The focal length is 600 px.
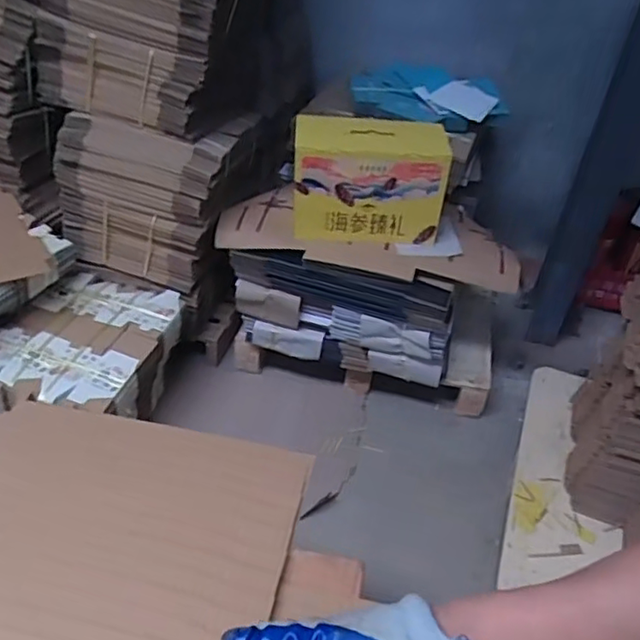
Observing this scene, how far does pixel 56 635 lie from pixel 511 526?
1.163 metres

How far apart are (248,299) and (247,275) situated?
81 mm

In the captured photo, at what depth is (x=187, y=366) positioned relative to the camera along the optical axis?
6.778 feet

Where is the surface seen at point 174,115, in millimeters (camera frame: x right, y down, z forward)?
(-373, -524, 1571)

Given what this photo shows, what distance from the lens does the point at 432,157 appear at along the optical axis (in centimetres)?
153.5

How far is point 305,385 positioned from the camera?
2049mm

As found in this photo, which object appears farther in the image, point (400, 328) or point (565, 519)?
point (400, 328)

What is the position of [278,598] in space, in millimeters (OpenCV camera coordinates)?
(-44, 303, 647)

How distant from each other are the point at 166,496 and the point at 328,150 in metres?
1.032

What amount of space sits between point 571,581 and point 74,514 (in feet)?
1.871

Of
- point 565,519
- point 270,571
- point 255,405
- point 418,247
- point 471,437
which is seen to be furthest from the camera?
point 255,405

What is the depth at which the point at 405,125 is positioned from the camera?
5.466 feet

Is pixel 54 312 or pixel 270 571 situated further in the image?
pixel 54 312

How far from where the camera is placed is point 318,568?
27.18 inches

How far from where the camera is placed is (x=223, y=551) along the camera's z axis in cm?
67.9

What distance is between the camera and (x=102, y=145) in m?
1.617

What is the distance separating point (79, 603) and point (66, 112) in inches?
56.13

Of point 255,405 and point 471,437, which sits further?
point 255,405

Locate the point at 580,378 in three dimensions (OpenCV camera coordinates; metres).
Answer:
(0.844, 0.191, 1.917)

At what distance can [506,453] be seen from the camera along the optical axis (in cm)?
185.4

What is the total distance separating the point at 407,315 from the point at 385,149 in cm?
44.4

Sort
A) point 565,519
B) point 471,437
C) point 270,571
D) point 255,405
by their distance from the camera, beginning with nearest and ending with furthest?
point 270,571 < point 565,519 < point 471,437 < point 255,405

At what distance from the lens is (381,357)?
1.804 metres
